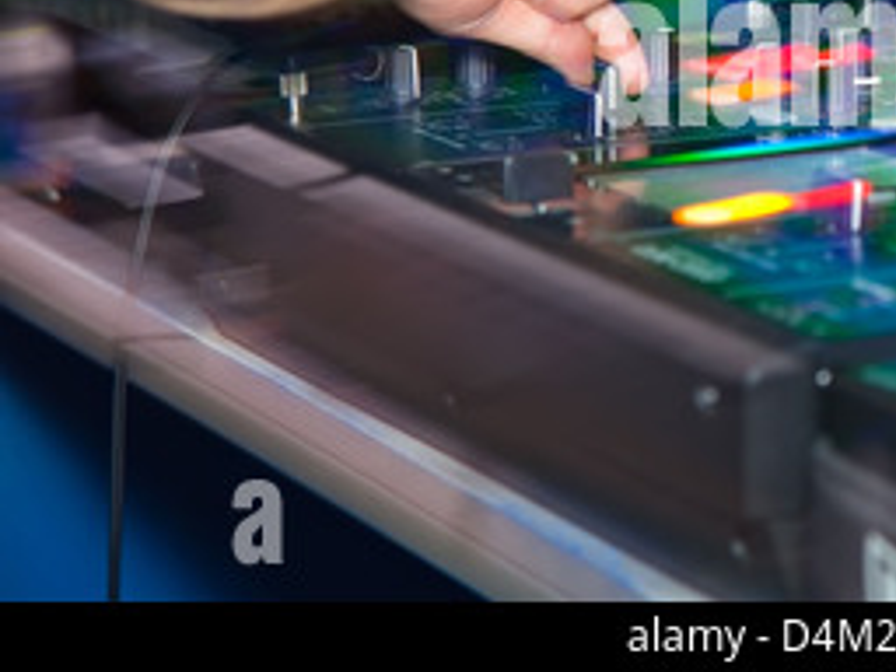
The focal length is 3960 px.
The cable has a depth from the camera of 1.4 m.
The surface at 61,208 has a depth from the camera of 1.5 m.
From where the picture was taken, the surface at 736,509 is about 1.1 m away.
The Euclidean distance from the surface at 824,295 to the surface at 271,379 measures 0.2 m.
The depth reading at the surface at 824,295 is 1.1 m.
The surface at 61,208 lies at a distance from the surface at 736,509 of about 0.5 m.
